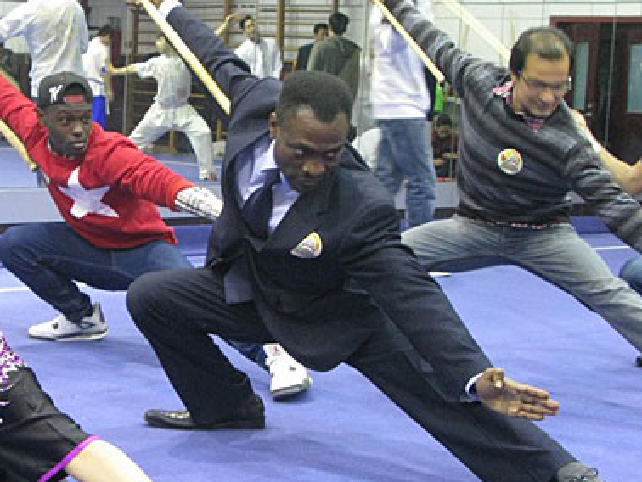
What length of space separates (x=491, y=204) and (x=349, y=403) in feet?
2.73

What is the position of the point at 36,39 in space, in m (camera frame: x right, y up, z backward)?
(-1.66, 1.18, -7.58)

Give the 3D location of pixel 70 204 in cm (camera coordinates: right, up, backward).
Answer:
(-92, 13, -472)

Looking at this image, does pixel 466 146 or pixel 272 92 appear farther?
pixel 466 146

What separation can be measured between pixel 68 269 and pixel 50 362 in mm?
372

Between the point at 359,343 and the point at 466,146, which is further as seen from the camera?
the point at 466,146

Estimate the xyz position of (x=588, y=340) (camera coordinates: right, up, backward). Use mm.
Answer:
(1153, -430, -5668)

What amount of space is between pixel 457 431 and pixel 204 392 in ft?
2.79

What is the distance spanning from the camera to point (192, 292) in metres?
3.73

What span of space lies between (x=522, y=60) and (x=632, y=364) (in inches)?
60.4

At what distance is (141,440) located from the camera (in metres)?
3.73

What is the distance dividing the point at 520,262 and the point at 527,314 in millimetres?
1813

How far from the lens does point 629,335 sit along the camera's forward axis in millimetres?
4197

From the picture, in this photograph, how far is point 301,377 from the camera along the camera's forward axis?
172 inches

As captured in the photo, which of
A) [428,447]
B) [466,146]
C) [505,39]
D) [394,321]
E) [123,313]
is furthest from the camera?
[505,39]

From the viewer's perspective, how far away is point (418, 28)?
4910 millimetres

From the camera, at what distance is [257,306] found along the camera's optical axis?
3644mm

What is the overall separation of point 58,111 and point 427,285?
184 centimetres

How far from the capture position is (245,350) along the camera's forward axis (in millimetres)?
4570

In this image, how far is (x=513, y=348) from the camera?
539 centimetres

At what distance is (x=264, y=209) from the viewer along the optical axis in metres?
3.49

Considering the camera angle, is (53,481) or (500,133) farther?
(500,133)

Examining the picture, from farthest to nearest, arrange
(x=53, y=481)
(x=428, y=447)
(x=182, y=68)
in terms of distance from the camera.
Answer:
(x=182, y=68) → (x=428, y=447) → (x=53, y=481)
